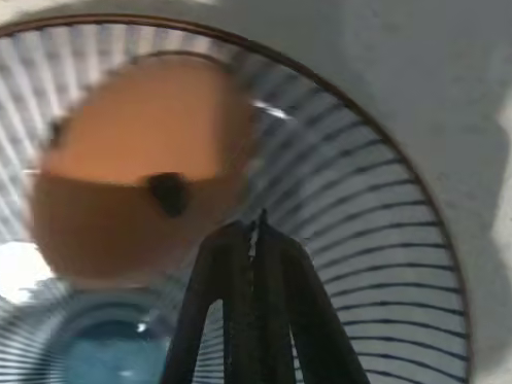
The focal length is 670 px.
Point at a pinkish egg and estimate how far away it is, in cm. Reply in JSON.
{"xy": [141, 167], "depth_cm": 16.2}
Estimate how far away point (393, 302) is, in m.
0.19
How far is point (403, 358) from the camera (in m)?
0.19
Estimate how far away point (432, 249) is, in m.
0.18
